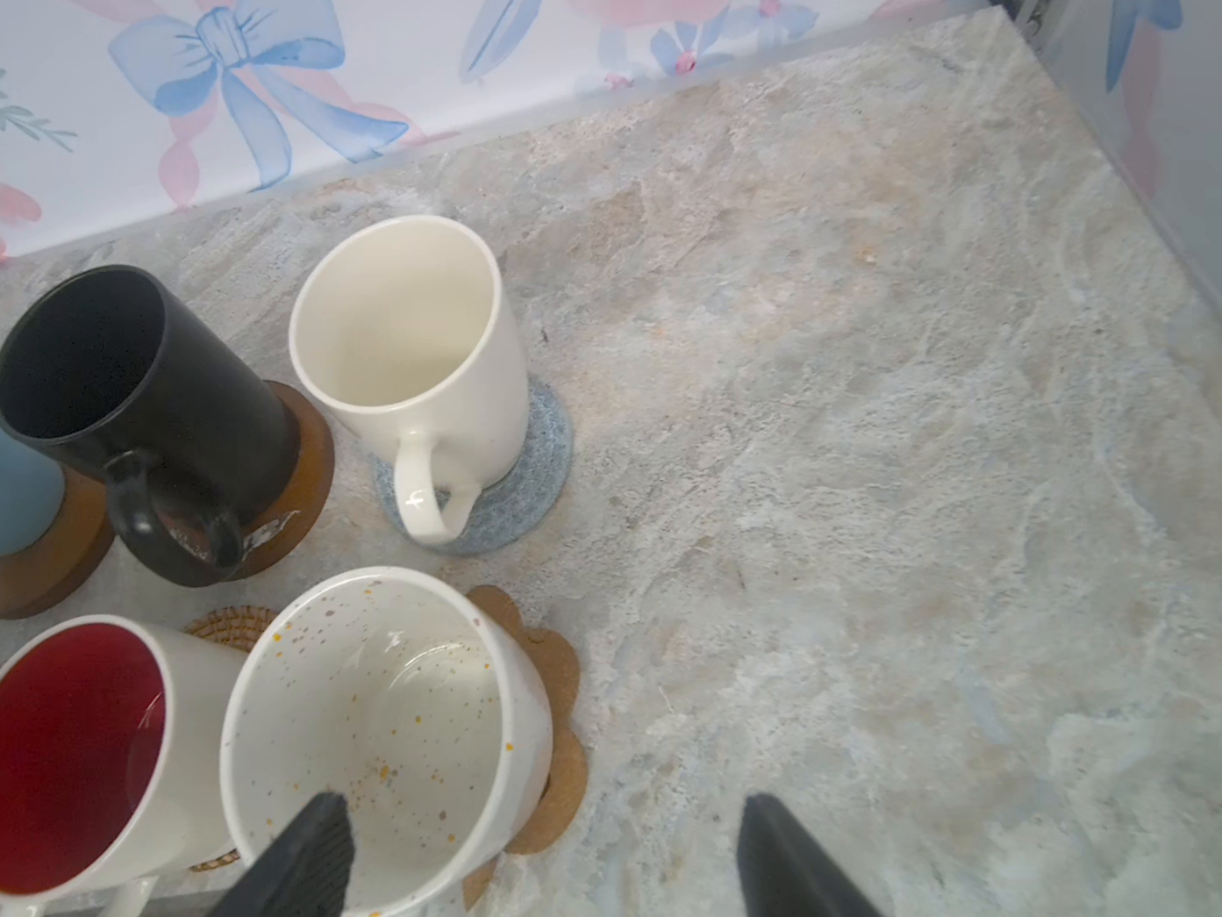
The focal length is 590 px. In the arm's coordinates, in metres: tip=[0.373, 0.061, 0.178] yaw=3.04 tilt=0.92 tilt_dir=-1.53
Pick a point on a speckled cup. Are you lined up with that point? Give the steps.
Speckled cup: at (391, 696)
Where the gripper would land if lowered straight down: (609, 799)
Error right in the picture ≈ -0.091 m
Error up in the picture ≈ 0.039 m
Picture right, in the arm's axes = (cos(yaw), sin(yaw)) = (cos(3.04), sin(3.04)) = (-0.995, 0.101)
Picture up, in the arm's axes = (-sin(yaw), cos(yaw)) = (-0.101, -0.995)
Move = error right × picture right + error up × picture up = -0.091 × (-0.995, 0.101) + 0.039 × (-0.101, -0.995) = (0.087, -0.048) m
Goal = tip + move = (0.373, 0.061) + (0.087, -0.048) = (0.460, 0.013) m
Distance to move = √(0.087² + (-0.048)²) = 0.099 m
Lined up (within 0.02 m)? 0.099 ≥ 0.02, so no
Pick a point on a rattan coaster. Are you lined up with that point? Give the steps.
Rattan coaster: at (233, 626)
Where the gripper would land if lowered straight down: (609, 799)
Error right in the picture ≈ -0.183 m
Error up in the picture ≈ 0.075 m
Picture right, in the arm's axes = (cos(yaw), sin(yaw)) = (cos(3.04), sin(3.04)) = (-0.995, 0.101)
Picture up, in the arm's axes = (-sin(yaw), cos(yaw)) = (-0.101, -0.995)
Move = error right × picture right + error up × picture up = -0.183 × (-0.995, 0.101) + 0.075 × (-0.101, -0.995) = (0.175, -0.093) m
Goal = tip + move = (0.373, 0.061) + (0.175, -0.093) = (0.548, -0.032) m
Distance to move = √(0.175² + (-0.093)²) = 0.198 m
Lined up (within 0.02 m)? 0.198 ≥ 0.02, so no
